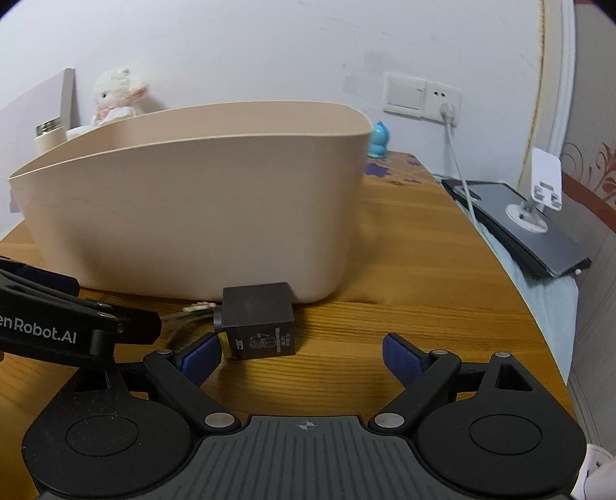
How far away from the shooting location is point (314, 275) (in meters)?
0.175

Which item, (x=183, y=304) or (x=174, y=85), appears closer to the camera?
(x=183, y=304)

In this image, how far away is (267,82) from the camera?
0.498 meters

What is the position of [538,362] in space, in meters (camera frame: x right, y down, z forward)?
(0.175, 0.070, 0.156)

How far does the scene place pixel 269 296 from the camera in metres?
0.165

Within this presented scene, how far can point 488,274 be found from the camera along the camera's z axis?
0.240m

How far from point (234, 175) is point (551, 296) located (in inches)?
20.14

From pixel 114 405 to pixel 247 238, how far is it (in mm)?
111

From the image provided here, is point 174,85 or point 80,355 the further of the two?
point 174,85

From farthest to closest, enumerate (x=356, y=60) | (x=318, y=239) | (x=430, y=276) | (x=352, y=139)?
(x=356, y=60)
(x=430, y=276)
(x=318, y=239)
(x=352, y=139)

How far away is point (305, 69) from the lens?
480mm

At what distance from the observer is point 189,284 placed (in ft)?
0.571

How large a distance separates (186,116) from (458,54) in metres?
0.559

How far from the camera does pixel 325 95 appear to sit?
51.5 centimetres

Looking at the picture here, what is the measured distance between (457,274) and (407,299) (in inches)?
2.68

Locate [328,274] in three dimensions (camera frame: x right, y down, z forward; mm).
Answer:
(13, 3, 180)

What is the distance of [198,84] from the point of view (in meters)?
0.498
